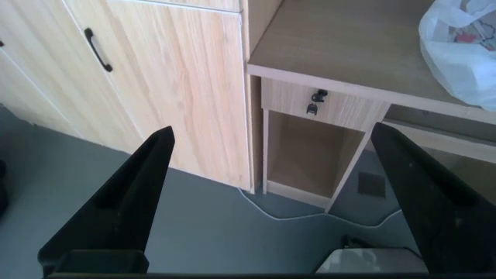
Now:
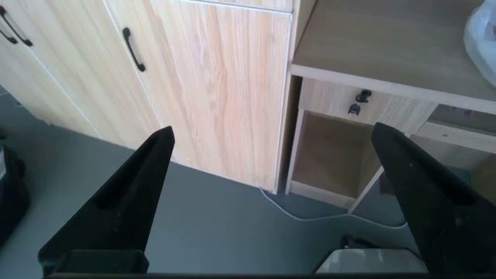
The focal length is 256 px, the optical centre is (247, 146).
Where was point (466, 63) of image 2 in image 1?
[420, 63]
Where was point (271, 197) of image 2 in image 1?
[249, 196]
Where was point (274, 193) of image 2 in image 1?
[252, 192]
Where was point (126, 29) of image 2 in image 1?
[88, 30]
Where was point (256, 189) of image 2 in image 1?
[235, 189]
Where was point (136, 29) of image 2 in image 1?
[98, 29]
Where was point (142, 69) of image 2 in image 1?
[109, 69]
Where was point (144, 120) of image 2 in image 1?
[119, 120]
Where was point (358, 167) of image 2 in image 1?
[334, 166]
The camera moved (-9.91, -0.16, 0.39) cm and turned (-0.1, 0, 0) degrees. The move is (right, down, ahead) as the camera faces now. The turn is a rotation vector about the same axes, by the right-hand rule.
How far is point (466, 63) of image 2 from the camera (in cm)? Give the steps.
Same point in image 1: (420, 63)
Lens distortion: small
Corrected for the turn = (420, 63) rotated by (0.1, 0, 0) degrees = (420, 63)
Shift in x = 420 − 466 = -46 px
Pixels from centre = 420 − 247 = 173 px
Depth = (focal length × move right − pixels from centre × move ahead) / shift = (256 × (-9.91) − 173 × 0.39) / (-46) = (-2536.96 − 67.47) / (-46) = -2604.43 / (-46) = 56.6 cm
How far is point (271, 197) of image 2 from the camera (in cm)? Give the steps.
Same point in image 1: (249, 196)
Lens distortion: small
Corrected for the turn = (249, 196) rotated by (0.1, 0, 0) degrees = (249, 196)
Shift in x = 249 − 271 = -22 px
Pixels from centre = 249 − 247 = 2 px
Depth = (focal length × move right − pixels from centre × move ahead) / shift = (256 × (-9.91) − 2 × 0.39) / (-22) = (-2536.96 − 0.78) / (-22) = -2537.74 / (-22) = 115.4 cm
